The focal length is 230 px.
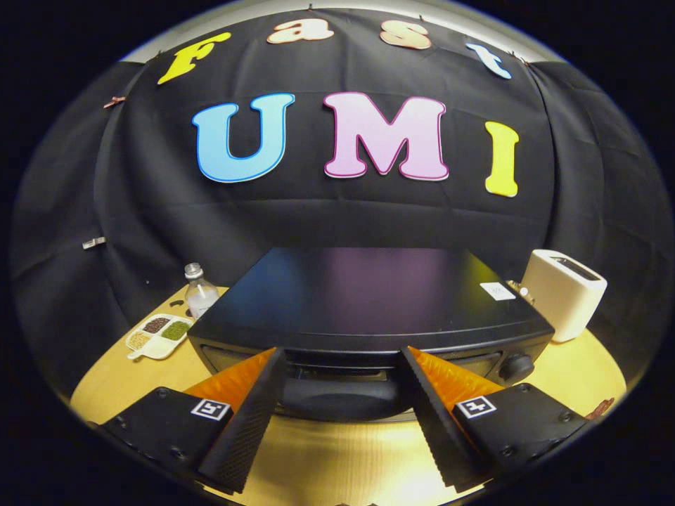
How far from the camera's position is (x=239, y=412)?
64 mm

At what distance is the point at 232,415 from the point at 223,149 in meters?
0.720

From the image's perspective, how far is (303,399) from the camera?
0.113m

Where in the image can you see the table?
(335, 464)

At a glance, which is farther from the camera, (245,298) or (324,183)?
(324,183)

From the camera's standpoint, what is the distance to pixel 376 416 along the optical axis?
110 mm

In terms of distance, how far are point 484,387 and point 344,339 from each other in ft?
0.339

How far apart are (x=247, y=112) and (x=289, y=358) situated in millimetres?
725

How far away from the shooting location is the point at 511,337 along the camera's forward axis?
132 mm

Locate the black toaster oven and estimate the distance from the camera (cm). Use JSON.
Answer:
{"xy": [370, 302], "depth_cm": 19.9}

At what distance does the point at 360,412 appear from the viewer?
11.0 cm

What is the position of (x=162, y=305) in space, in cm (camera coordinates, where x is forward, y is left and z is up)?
(50.4, 50.6, -16.5)

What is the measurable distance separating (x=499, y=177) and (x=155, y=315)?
3.699ft

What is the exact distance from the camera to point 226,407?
62 mm

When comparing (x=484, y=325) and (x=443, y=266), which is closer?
(x=484, y=325)

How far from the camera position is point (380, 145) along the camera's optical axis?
0.578 metres

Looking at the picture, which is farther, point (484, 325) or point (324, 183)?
point (324, 183)

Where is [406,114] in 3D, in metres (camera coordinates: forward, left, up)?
(0.541, -0.198, 0.474)

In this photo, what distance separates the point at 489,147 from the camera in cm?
56.4
